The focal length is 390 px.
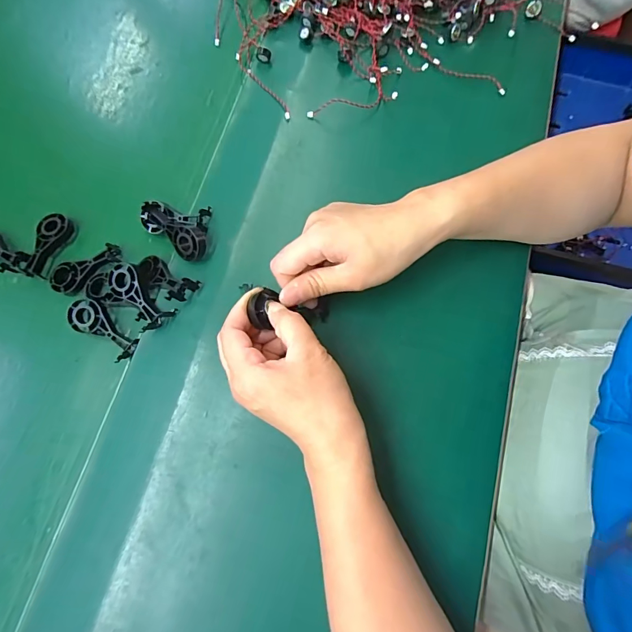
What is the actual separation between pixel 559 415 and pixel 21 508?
0.443 metres

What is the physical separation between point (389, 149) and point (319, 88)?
0.093 m

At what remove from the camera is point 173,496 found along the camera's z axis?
0.282 m

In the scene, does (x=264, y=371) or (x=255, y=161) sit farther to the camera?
(x=255, y=161)

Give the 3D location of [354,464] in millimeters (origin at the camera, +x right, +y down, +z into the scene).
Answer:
(23, 88, 228)

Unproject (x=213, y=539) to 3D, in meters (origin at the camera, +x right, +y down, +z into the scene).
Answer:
(-0.073, 0.160, 0.277)

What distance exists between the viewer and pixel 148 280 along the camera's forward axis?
1.067ft

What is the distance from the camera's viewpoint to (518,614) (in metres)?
0.349

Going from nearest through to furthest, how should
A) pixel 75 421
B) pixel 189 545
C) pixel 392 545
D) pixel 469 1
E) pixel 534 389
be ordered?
pixel 392 545
pixel 189 545
pixel 75 421
pixel 534 389
pixel 469 1

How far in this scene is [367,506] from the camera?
0.721 ft

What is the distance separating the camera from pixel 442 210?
10.35 inches

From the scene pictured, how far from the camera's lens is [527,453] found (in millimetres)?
338

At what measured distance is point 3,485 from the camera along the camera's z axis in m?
0.300

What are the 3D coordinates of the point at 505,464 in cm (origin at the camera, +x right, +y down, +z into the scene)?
(16.8, 13.1, 34.2)

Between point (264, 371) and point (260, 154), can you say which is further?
point (260, 154)

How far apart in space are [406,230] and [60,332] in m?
0.296

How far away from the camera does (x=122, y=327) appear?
1.089ft

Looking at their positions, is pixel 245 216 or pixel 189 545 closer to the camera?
pixel 189 545

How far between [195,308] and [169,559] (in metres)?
0.185

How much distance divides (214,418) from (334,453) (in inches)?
4.47

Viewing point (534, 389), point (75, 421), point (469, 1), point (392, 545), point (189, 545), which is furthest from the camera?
point (469, 1)

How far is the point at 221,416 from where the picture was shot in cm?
29.9

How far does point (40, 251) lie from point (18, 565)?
244 mm
